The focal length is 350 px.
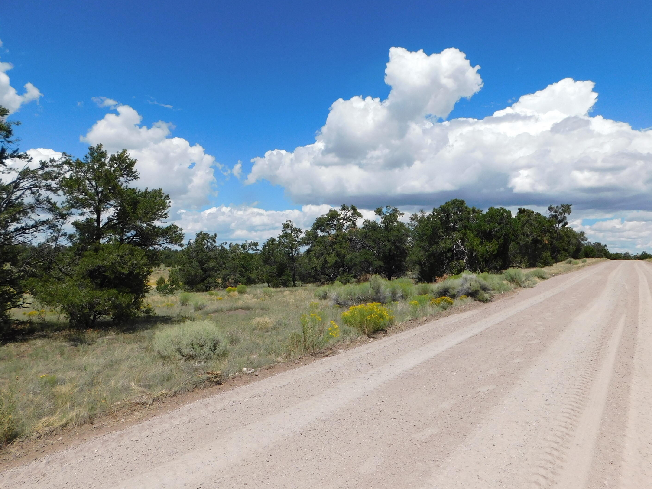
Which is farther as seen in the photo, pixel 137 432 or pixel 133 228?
pixel 133 228

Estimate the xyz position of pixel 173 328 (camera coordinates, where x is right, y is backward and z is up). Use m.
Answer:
(-3.82, -8.96, -2.12)

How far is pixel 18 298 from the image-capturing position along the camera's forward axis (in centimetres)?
1290

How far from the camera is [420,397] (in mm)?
5040

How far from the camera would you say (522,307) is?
500 inches

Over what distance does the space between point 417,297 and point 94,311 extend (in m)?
12.8

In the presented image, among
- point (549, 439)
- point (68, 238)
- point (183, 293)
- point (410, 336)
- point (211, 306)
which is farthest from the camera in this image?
point (183, 293)

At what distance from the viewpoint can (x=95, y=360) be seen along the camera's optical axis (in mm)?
8417

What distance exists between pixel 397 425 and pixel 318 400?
1.27m

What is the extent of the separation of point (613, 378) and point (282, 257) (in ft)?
117

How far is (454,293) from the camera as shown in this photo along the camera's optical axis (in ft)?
52.5

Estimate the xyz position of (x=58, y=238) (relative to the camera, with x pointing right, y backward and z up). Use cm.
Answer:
(-977, -1314, 19)

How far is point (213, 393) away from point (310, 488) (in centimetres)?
294

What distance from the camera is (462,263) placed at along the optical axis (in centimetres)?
3099

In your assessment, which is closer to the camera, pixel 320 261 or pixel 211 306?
pixel 211 306

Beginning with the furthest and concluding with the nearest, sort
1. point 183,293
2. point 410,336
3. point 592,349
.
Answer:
point 183,293
point 410,336
point 592,349

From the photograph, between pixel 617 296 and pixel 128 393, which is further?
pixel 617 296

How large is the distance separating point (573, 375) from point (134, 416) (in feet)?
22.0

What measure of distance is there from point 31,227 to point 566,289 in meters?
23.2

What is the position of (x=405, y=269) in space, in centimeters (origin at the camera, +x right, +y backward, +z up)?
(836, -3682, -263)

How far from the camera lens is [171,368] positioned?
6743mm

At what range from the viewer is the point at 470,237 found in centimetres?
3142

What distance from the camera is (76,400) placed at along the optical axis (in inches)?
201
